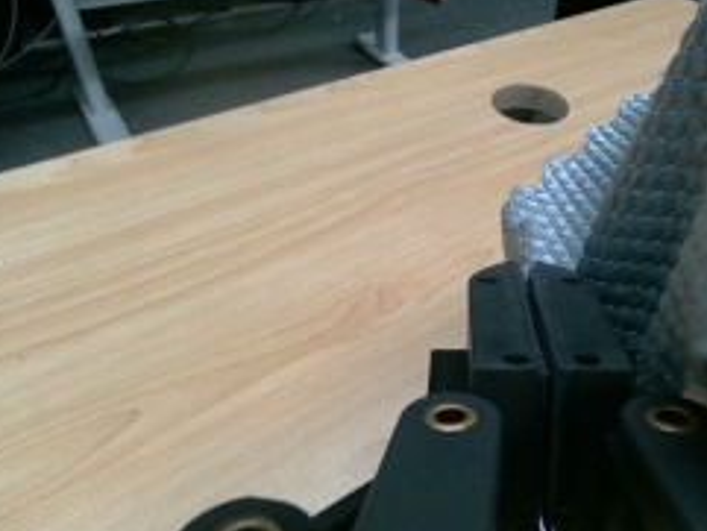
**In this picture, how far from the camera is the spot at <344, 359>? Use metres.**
0.255

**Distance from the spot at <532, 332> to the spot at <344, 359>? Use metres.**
0.174

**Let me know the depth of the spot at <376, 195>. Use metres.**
0.331

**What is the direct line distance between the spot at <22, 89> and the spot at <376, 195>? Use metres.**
1.590

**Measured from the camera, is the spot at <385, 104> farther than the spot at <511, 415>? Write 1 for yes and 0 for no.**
1

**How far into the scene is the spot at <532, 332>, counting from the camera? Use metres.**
0.086

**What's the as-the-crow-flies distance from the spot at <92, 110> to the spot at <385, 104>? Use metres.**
1.279

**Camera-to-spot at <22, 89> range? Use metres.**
1.662

